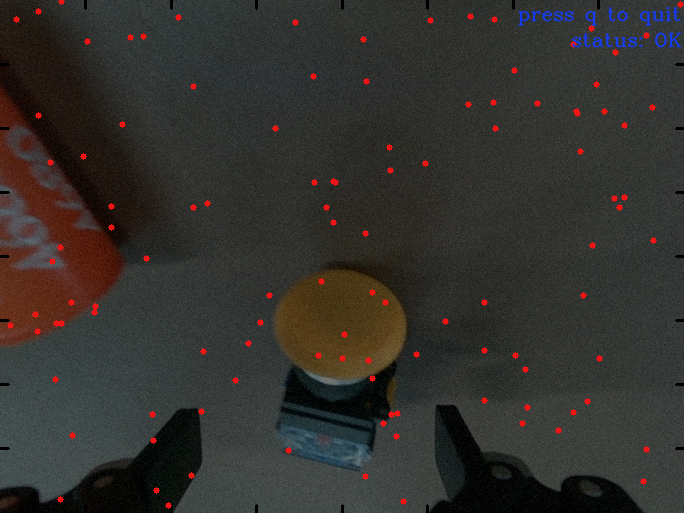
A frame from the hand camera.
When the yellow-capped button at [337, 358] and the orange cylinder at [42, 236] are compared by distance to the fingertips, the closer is the yellow-capped button.
